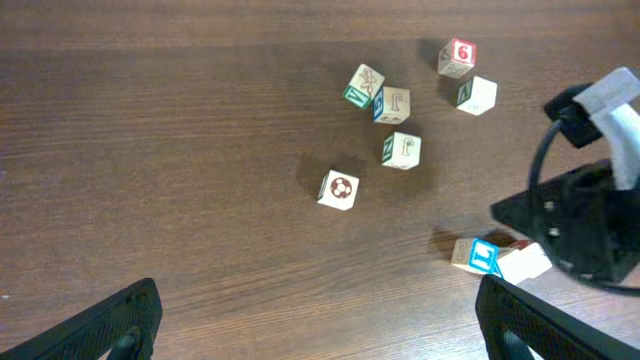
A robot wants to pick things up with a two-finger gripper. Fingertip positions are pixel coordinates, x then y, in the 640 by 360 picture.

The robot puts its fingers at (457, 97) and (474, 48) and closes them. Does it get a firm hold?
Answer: No

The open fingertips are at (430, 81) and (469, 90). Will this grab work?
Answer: No

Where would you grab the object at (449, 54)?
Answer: [[426, 53], [475, 70]]

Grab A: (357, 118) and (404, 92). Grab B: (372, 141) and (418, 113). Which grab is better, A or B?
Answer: A

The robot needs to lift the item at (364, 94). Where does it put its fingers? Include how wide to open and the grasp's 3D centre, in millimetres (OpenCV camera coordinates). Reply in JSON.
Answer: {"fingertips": [[364, 124], [384, 82]], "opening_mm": 59, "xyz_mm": [61, -87, 366]}

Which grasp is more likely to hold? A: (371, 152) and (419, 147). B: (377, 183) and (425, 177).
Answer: A

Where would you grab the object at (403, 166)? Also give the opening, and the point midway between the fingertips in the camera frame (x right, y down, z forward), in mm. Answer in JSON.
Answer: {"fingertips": [[364, 148], [427, 159]], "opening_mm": 74, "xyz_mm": [84, -29, 359]}

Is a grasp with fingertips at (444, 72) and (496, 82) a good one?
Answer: No

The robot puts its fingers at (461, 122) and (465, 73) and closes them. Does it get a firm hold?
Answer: No

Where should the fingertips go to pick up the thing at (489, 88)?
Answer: [[444, 96], [497, 106]]

